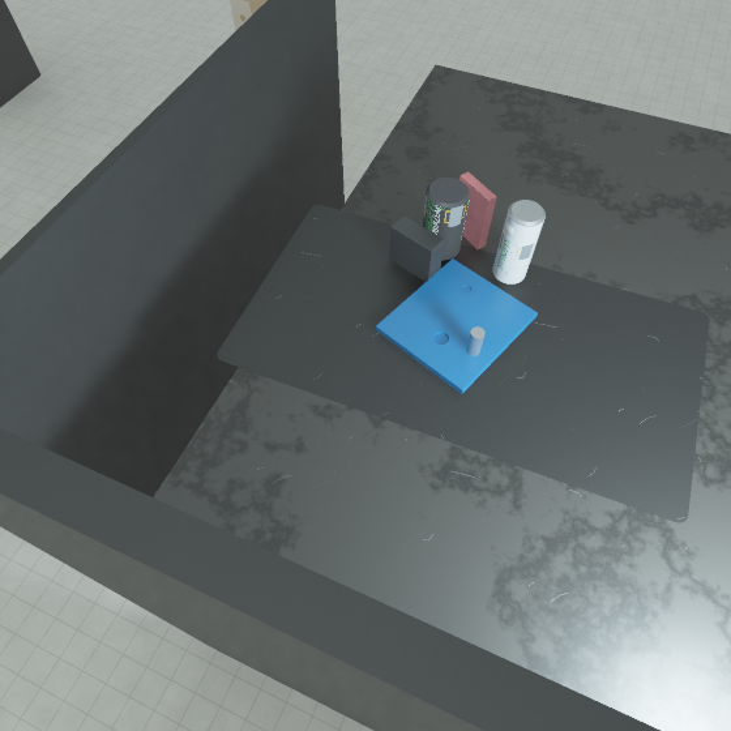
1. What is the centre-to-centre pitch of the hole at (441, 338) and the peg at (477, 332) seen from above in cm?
5 cm.
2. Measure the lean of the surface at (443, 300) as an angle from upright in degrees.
90°.
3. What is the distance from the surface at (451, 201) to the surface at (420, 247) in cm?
8 cm.
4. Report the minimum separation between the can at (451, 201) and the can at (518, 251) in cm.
6 cm.
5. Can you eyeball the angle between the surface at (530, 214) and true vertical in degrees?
89°.
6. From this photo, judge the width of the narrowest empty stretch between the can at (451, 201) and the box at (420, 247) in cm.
1 cm.
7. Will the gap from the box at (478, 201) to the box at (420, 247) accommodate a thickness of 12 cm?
No.
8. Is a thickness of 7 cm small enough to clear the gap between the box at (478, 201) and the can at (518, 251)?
No.
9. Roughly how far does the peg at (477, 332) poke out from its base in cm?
5 cm.
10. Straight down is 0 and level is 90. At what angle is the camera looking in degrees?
33°.
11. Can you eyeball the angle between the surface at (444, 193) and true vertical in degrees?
90°.
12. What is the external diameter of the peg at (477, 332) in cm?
2 cm.
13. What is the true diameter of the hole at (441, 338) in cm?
2 cm.
